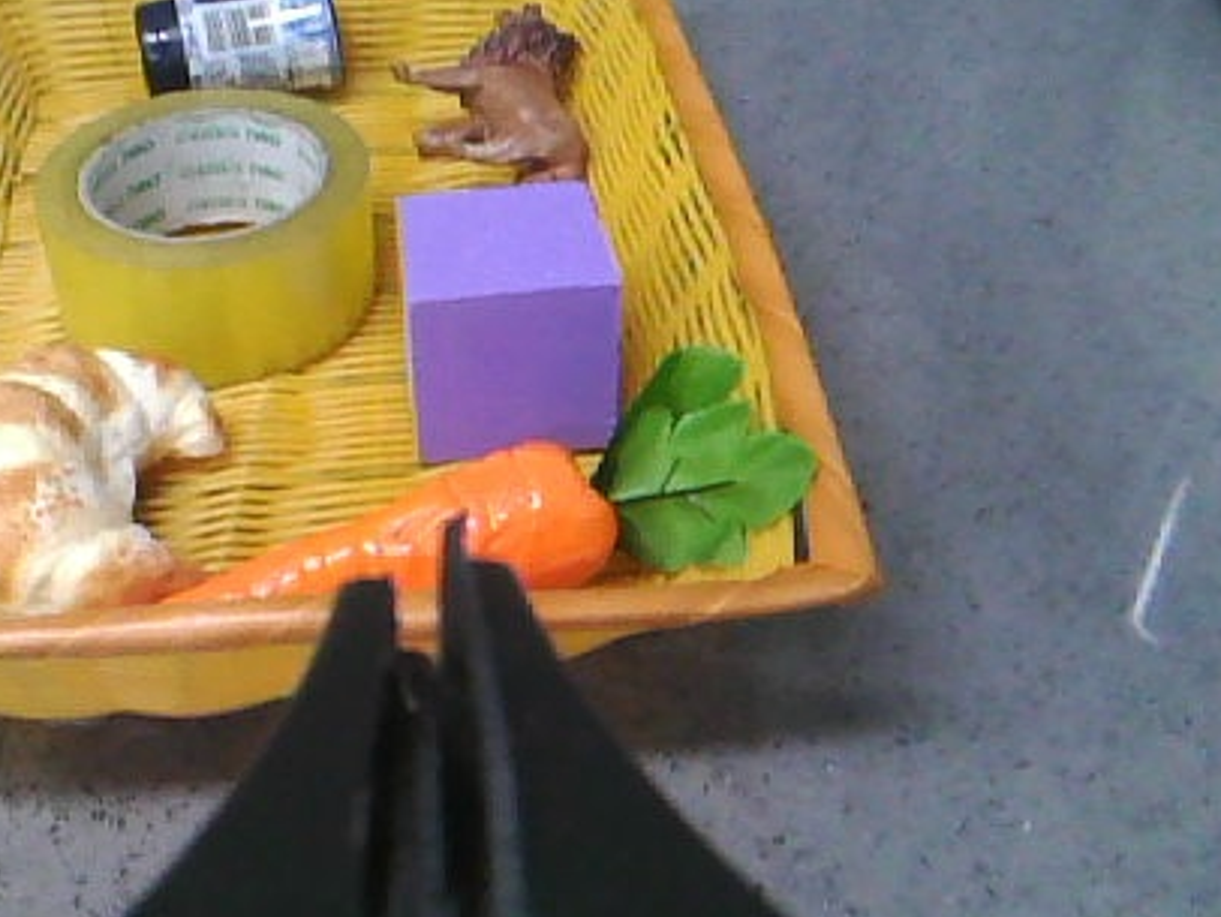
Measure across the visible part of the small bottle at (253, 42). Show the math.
Physical size ≈ 7.7 cm
Opposite edges: (144, 61), (337, 28)
Size in the image = √((337 - 144)² + (61 - 28)²) = 196 px
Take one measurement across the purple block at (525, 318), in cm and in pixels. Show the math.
Physical size ≈ 6.0 cm
Opposite edges: (407, 329), (620, 311)
Size in the image = √((620 - 407)² + (329 - 311)²) = 214 px
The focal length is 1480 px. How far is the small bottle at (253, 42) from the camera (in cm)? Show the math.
Depth = focal length × physical size / size in the image = 1480 × 7.7 / 196 = 58.1 cm
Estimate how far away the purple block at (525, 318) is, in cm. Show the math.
Depth = focal length × physical size / size in the image = 1480 × 6.0 / 214 = 41.5 cm
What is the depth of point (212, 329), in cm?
45.9
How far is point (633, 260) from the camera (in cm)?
49.2
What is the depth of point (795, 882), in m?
0.35
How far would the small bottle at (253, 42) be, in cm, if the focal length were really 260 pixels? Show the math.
Depth = focal length × physical size / size in the image = 260 × 7.7 / 196 = 10.2 cm
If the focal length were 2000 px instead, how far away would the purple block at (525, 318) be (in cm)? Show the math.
Depth = focal length × physical size / size in the image = 2000 × 6.0 / 214 = 56.1 cm
